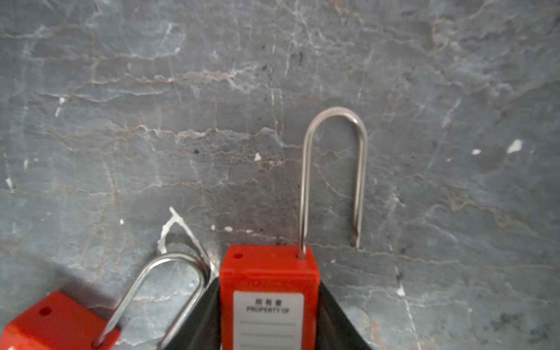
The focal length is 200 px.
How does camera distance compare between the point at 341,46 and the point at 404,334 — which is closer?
the point at 341,46

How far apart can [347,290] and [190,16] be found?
13.4cm

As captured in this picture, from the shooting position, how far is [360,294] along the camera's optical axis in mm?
97

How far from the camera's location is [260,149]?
0.285ft

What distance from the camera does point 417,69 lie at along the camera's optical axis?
0.08 meters

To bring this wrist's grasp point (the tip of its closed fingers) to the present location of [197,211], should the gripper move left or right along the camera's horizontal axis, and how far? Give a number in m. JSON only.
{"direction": "left", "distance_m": 0.032}

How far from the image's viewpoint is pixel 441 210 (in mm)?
90

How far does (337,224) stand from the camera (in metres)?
0.09

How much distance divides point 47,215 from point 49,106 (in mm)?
48

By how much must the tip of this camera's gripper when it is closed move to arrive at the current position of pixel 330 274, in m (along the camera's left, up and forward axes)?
(-0.032, 0.005, 0.002)

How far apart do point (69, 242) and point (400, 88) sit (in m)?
0.17

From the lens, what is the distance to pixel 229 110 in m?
0.09

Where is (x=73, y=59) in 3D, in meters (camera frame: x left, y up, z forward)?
(0.081, 0.046, 0.082)

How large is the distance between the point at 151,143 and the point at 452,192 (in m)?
0.14

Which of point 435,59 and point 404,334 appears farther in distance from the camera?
point 404,334

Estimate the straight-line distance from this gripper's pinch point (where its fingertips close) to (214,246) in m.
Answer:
0.03

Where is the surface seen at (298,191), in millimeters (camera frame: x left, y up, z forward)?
(-14, -7, 90)

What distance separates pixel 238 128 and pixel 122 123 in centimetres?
5.1

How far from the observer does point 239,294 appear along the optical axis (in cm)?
7.1

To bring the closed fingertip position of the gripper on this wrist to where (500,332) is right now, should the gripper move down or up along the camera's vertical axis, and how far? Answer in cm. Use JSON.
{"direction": "down", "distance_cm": 2.4}

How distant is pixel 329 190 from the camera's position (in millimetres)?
89

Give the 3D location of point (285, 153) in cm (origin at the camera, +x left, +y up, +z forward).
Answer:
(-0.8, 0.9, 8.7)

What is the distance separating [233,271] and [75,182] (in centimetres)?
8.4

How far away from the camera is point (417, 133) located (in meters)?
0.09
